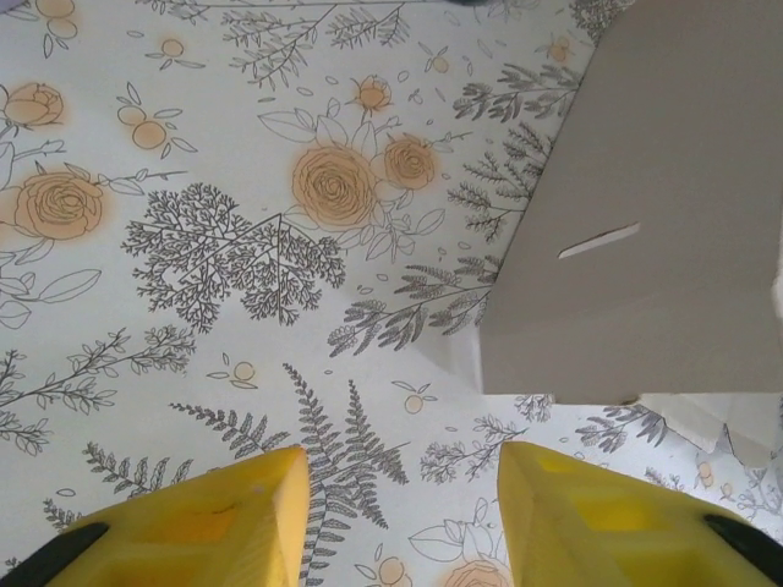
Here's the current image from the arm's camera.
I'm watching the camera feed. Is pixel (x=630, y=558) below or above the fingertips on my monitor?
Below
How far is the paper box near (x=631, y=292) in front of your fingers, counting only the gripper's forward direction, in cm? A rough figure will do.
About 6 centimeters
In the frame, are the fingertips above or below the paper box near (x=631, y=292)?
Below
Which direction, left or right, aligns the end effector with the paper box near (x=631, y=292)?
Right
